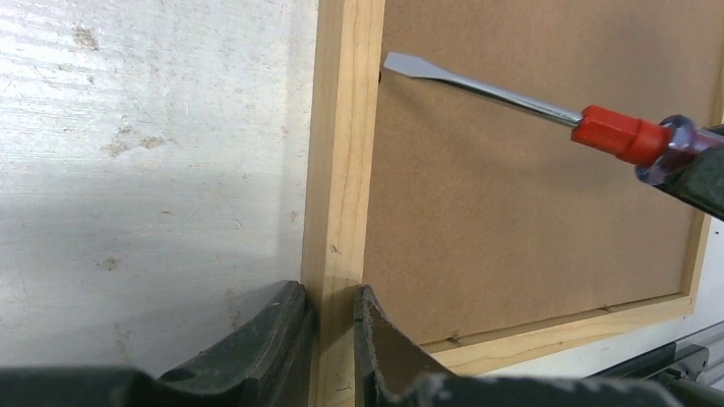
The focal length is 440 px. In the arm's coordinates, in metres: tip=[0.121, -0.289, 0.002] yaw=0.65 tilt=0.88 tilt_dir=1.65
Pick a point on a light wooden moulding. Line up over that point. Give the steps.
Light wooden moulding: pixel (481, 352)
Spot straight below the gripper: (328, 291)
Offset right in the image ≈ 0.074 m
Offset up in the image ≈ -0.038 m
Image right, in the arm's axes = (cos(yaw), sin(yaw)) = (cos(0.65), sin(0.65)) = (0.796, 0.605)
Image up, in the arm's axes = (-sin(yaw), cos(yaw)) = (-0.605, 0.796)
Move = offset right × image right + offset up × image up = 0.074 × (0.796, 0.605) + (-0.038) × (-0.605, 0.796) = (0.082, 0.015) m
New position = tip + move = (0.121, -0.289) + (0.082, 0.015) = (0.203, -0.274) m
Length of the move = √(0.082² + 0.015²) = 0.083 m
Already lined up (within 0.02 m)? 0.083 ≥ 0.02, so no
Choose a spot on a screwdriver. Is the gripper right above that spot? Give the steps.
Screwdriver: pixel (658, 147)
Spot straight below the gripper: (328, 291)
Offset right in the image ≈ 0.067 m
Offset up in the image ≈ 0.048 m
Image right, in the arm's axes = (cos(yaw), sin(yaw)) = (cos(0.65), sin(0.65)) = (0.796, 0.605)
Image up, in the arm's axes = (-sin(yaw), cos(yaw)) = (-0.605, 0.796)
Move = offset right × image right + offset up × image up = 0.067 × (0.796, 0.605) + 0.048 × (-0.605, 0.796) = (0.024, 0.079) m
New position = tip + move = (0.121, -0.289) + (0.024, 0.079) = (0.145, -0.210) m
Length of the move = √(0.024² + 0.079²) = 0.083 m
Lined up (within 0.02 m)? 0.083 ≥ 0.02, so no
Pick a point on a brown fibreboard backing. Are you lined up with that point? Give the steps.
Brown fibreboard backing: pixel (521, 233)
Spot straight below the gripper: (328, 291)
Offset right in the image ≈ 0.101 m
Offset up in the image ≈ 0.012 m
Image right, in the arm's axes = (cos(yaw), sin(yaw)) = (cos(0.65), sin(0.65)) = (0.796, 0.605)
Image up, in the arm's axes = (-sin(yaw), cos(yaw)) = (-0.605, 0.796)
Move = offset right × image right + offset up × image up = 0.101 × (0.796, 0.605) + 0.012 × (-0.605, 0.796) = (0.073, 0.071) m
New position = tip + move = (0.121, -0.289) + (0.073, 0.071) = (0.194, -0.218) m
Length of the move = √(0.073² + 0.071²) = 0.102 m
Lined up (within 0.02 m)? 0.102 ≥ 0.02, so no
